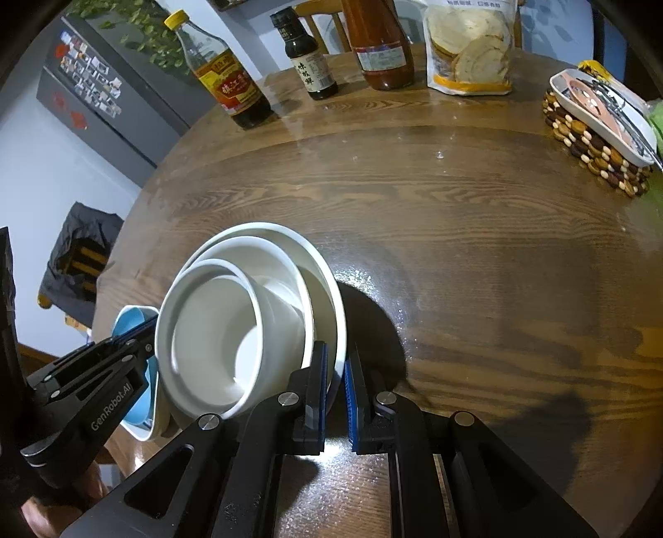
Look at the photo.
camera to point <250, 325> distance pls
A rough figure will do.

~16 cm

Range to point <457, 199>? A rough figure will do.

~17 cm

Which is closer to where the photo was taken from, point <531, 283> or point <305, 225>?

point <531, 283>

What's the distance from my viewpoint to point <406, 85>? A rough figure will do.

~25 cm

